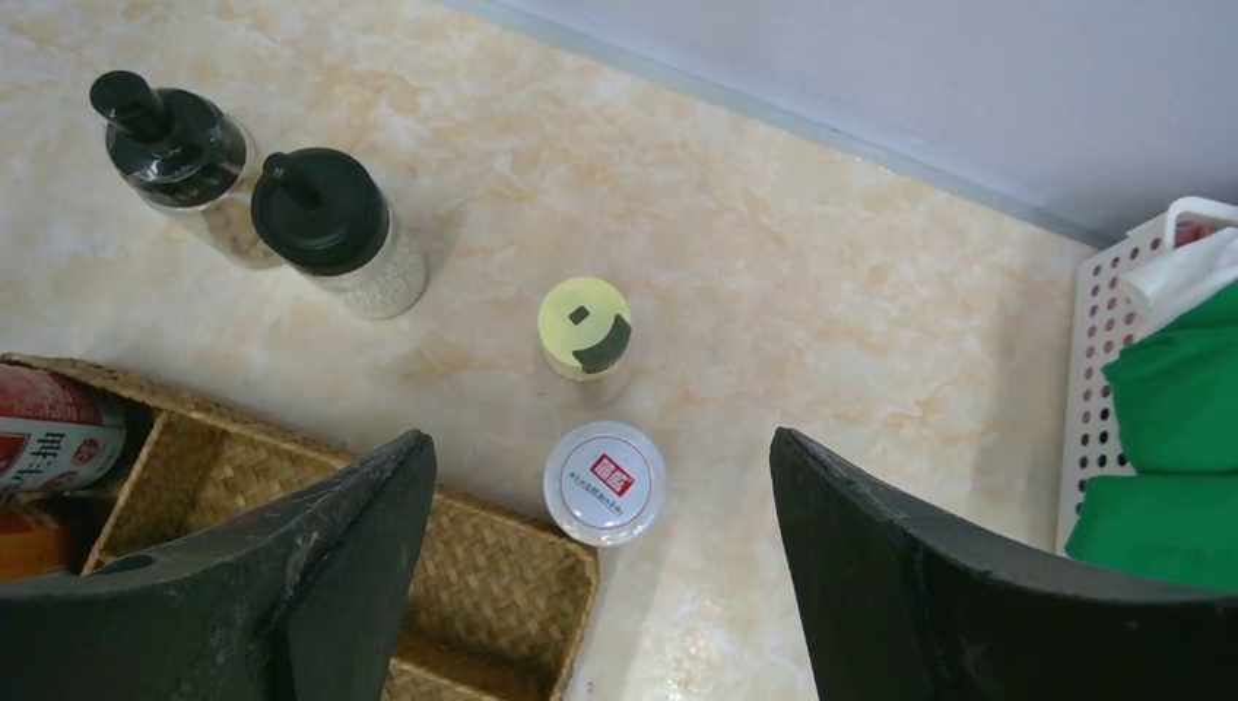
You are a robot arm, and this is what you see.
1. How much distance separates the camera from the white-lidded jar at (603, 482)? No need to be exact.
31 centimetres.
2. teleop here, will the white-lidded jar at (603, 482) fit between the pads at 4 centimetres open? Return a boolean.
False
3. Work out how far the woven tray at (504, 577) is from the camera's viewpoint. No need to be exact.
39 centimetres.
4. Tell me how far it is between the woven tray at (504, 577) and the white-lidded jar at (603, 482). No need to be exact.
13 centimetres.
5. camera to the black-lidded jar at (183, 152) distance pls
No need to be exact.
31 centimetres.
